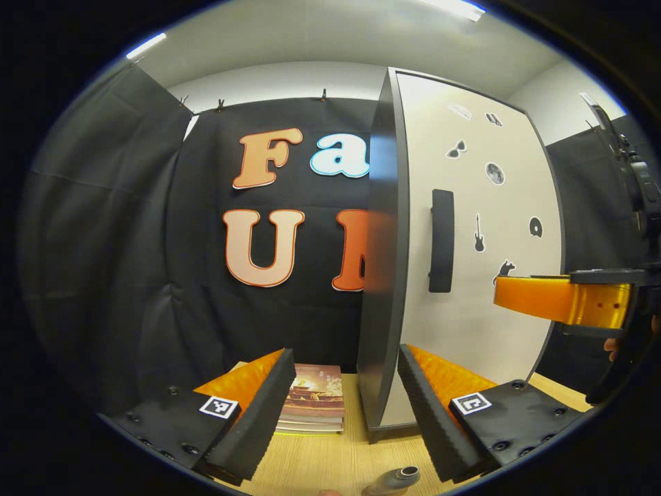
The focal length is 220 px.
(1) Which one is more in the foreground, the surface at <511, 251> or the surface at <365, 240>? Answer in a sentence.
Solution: Weighing the surface at <511, 251> against the surface at <365, 240> for camera distance, the nearer is the surface at <511, 251>.
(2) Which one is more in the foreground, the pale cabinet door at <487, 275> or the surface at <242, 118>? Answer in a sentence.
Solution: Weighing the pale cabinet door at <487, 275> against the surface at <242, 118> for camera distance, the nearer is the pale cabinet door at <487, 275>.
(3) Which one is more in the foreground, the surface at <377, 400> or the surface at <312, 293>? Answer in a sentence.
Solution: Weighing the surface at <377, 400> against the surface at <312, 293> for camera distance, the nearer is the surface at <377, 400>.
